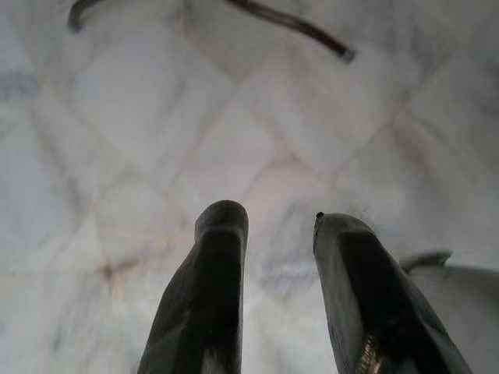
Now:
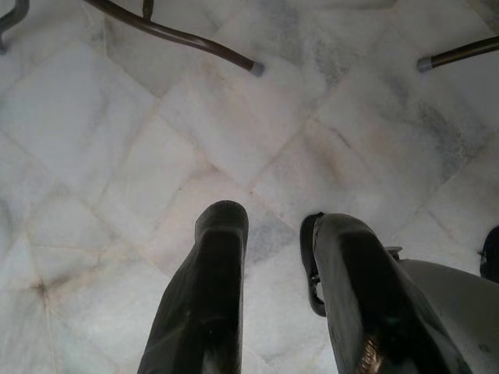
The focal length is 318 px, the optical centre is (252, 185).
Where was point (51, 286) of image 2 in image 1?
[117, 269]
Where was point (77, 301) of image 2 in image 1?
[144, 286]
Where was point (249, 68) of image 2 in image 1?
[341, 54]
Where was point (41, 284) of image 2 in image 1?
[108, 266]
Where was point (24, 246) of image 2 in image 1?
[92, 228]
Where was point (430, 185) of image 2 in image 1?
out of view
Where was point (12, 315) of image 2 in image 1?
[78, 296]
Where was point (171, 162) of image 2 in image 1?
[248, 149]
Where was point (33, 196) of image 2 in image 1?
[102, 178]
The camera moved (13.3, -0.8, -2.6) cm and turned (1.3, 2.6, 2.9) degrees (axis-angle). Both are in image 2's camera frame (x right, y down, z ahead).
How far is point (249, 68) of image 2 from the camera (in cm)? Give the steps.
Match in image 1: (341, 54)
Lens distortion: small
Without the rotation = (341, 54) rotated by (-1.3, -2.6, -2.9) degrees = (319, 60)
Disparity in x = 319 − 249 = 70 px
Pixels from centre = 319 − 252 = 67 px
Depth = (focal length × move right − pixels from centre × move ahead) / disparity = (318 × 13.3 − 67 × (-2.6)) / 70 = (4229.4 − (-174.2)) / 70 = 4403.6 / 70 = 62.9 cm
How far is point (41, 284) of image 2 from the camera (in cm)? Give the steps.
Match in image 1: (108, 266)
Lens distortion: small
Without the rotation = (108, 266) rotated by (-1.3, -2.6, -2.9) degrees = (94, 283)
Disparity in x = 94 − 41 = 53 px
Pixels from centre = 94 − 252 = -158 px
Depth = (focal length × move right − pixels from centre × move ahead) / disparity = (318 × 13.3 − (-158) × (-2.6)) / 53 = (4229.4 − 410.8) / 53 = 3818.6 / 53 = 72.0 cm
